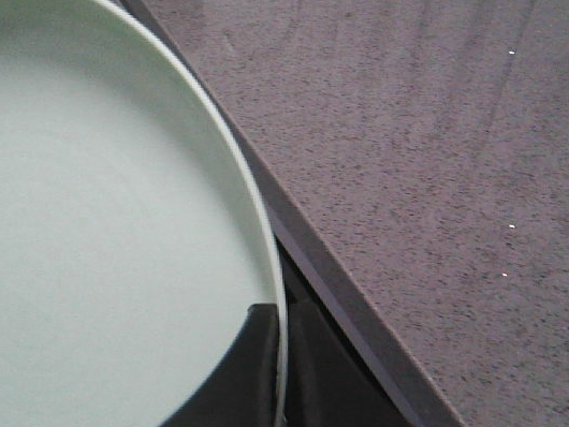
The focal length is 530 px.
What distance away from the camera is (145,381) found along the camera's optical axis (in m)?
0.150

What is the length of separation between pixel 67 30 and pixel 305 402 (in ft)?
0.418

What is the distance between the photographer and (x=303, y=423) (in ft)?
0.240

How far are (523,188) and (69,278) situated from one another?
355 mm

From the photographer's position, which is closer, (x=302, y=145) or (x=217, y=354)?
(x=217, y=354)

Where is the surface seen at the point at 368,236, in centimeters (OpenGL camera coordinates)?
(5.7, -1.6, -36.1)

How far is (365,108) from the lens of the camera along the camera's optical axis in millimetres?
471

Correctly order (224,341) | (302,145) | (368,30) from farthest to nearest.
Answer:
1. (368,30)
2. (302,145)
3. (224,341)

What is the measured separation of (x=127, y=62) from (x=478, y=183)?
1.068ft

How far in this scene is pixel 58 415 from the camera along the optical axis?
0.504 feet

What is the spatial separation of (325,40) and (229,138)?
44.7cm

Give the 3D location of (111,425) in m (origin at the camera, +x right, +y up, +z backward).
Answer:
(-0.048, -0.059, -0.150)

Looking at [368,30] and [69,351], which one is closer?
[69,351]

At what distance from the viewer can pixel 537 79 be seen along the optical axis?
1.726 ft

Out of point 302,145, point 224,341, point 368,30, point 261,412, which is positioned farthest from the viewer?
point 368,30

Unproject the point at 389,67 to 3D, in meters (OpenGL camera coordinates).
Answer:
(0.103, 0.145, -0.524)

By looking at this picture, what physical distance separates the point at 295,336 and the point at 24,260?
0.103m

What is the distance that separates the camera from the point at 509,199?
0.400 metres

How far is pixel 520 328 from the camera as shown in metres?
0.315

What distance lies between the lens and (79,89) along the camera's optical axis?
0.158 m

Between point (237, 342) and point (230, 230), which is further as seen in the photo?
point (230, 230)

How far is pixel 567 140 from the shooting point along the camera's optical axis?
45.9 cm
